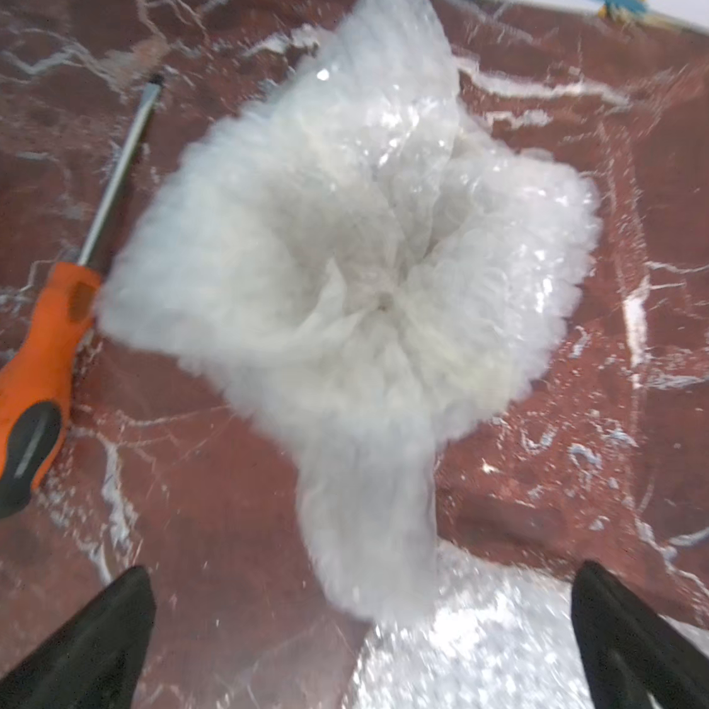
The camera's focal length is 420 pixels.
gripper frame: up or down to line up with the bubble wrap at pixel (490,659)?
down

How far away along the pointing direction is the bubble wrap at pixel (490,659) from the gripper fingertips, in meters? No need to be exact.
0.05

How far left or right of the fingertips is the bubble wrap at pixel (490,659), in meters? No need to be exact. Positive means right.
0.06

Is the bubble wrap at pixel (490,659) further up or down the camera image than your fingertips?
down

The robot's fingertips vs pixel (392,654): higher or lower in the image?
higher

